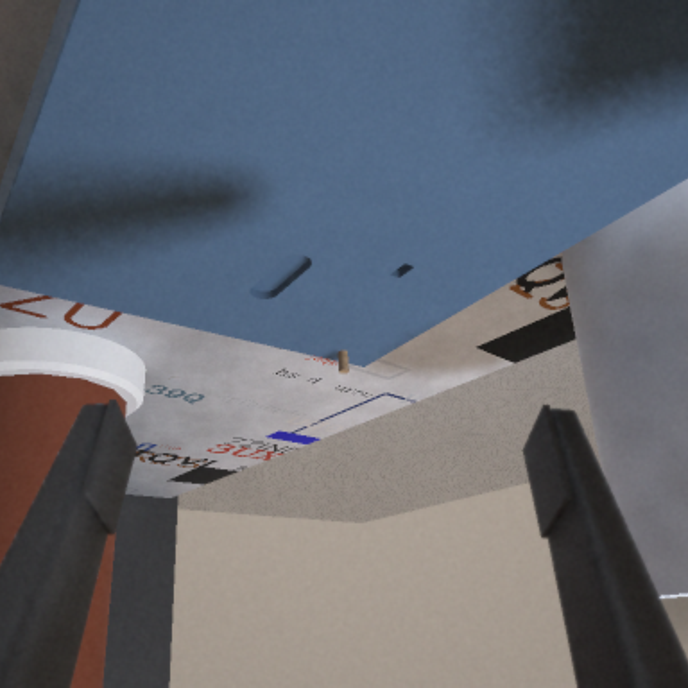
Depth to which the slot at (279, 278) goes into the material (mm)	3 millimeters
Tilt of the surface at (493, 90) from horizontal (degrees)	0°
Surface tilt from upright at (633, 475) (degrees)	2°
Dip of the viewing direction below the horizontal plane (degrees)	25°
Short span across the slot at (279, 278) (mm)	10 millimeters
